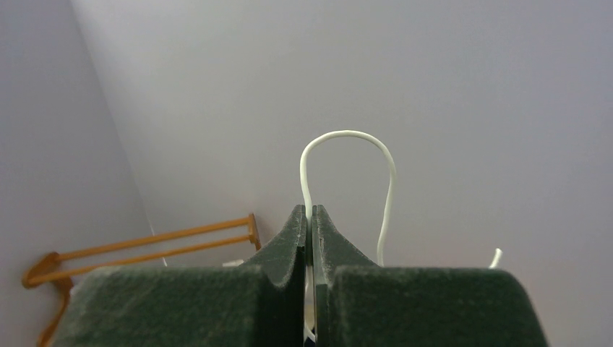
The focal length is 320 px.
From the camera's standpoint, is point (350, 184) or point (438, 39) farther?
point (350, 184)

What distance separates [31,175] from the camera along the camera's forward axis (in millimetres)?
688

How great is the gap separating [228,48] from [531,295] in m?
0.834

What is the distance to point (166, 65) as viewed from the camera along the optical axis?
725mm

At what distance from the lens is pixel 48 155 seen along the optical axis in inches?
28.23

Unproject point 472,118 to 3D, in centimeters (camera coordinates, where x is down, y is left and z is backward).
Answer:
(-11.0, -29.0, -56.6)

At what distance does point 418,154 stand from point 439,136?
0.164 ft

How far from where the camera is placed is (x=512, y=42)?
19.87 inches

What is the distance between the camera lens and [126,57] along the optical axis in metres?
0.755

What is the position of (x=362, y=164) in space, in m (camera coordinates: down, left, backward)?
(-0.030, -0.106, -0.665)

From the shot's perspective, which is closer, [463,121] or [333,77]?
[463,121]

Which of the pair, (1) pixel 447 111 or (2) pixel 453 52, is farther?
(1) pixel 447 111

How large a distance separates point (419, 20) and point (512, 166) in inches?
12.37

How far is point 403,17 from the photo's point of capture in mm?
538

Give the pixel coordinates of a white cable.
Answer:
[348,134]

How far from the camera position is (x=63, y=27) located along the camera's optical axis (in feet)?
2.428

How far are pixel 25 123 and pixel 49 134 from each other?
0.048m

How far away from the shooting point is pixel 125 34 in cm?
73.0
